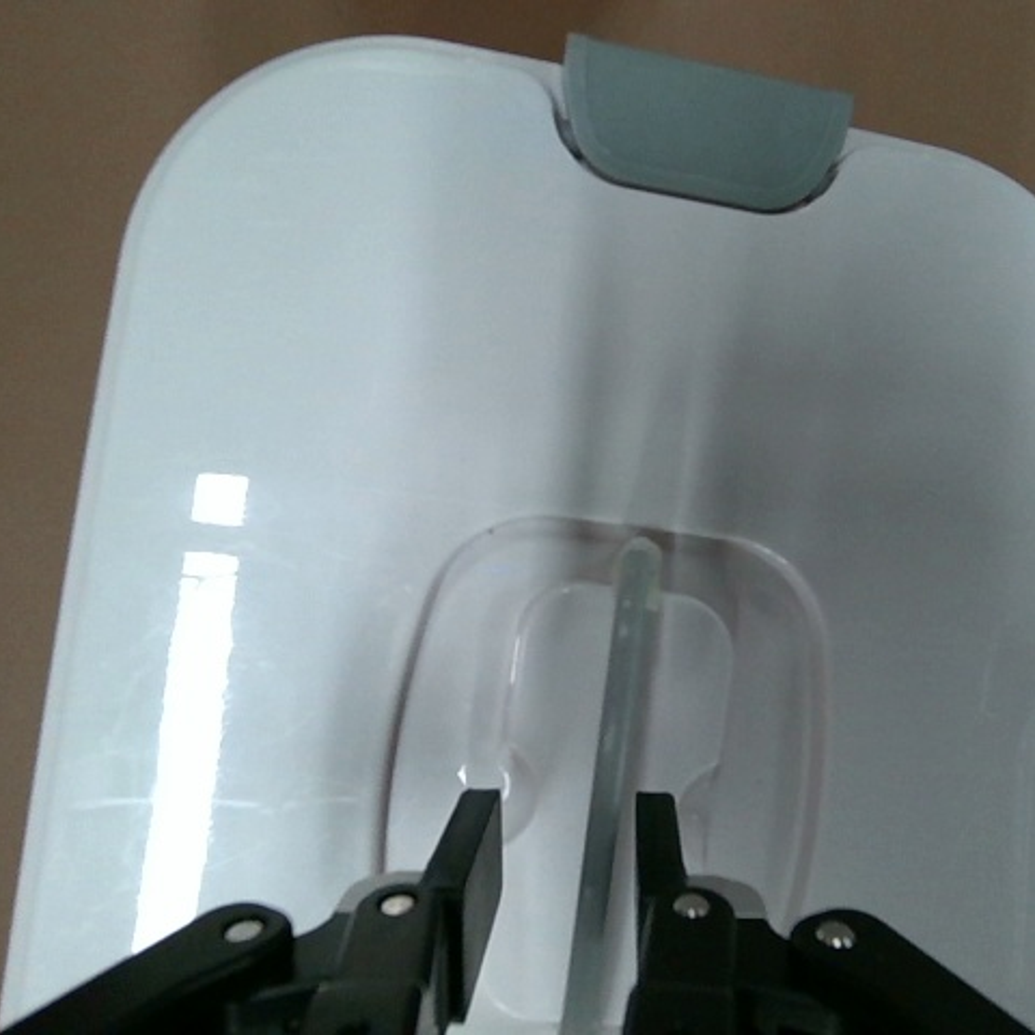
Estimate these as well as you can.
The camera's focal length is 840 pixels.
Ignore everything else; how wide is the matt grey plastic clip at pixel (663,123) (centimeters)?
3.1 centimeters
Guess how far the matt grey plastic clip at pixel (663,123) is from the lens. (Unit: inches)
7.9 inches
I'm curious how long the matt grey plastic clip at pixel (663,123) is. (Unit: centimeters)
6.7 centimeters
